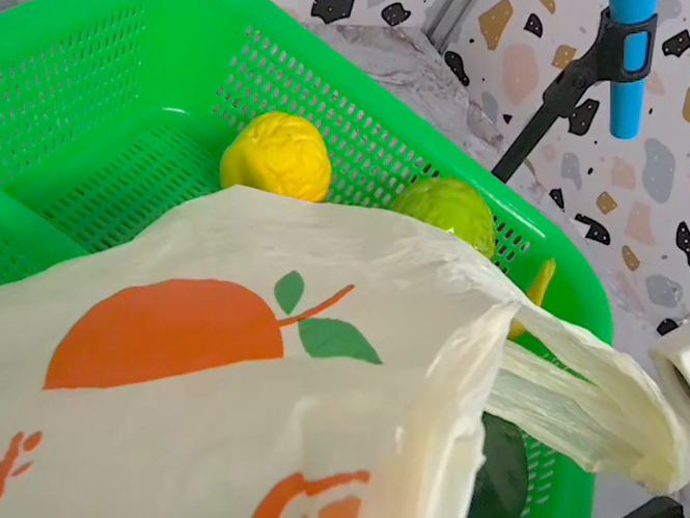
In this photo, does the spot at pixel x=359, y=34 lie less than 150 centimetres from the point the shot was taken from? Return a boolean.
True

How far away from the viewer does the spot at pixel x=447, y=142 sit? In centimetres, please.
48.4 centimetres.

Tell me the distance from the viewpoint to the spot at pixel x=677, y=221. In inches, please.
27.7 inches.

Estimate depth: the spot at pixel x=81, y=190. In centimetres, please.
43.7 centimetres.

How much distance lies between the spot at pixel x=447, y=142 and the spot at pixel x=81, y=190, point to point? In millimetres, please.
240 millimetres.

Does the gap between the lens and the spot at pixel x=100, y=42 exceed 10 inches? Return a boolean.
True

